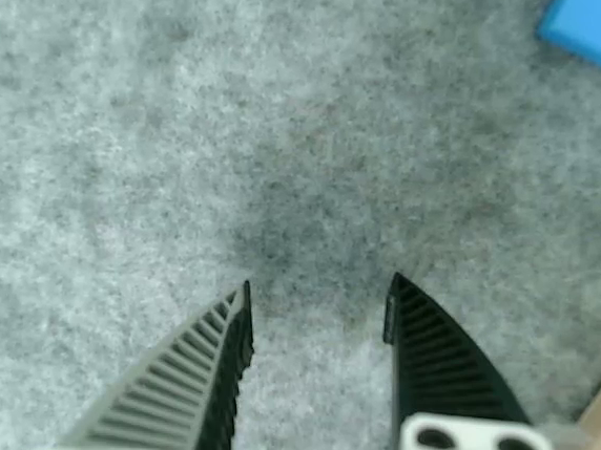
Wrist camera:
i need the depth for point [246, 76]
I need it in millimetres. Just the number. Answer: 110
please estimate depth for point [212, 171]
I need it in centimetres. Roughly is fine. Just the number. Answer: 12
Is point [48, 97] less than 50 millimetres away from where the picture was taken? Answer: no
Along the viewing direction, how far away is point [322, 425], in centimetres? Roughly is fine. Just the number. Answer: 14
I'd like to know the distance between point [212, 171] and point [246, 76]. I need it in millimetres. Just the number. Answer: 24
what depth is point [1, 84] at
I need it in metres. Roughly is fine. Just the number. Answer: 0.11
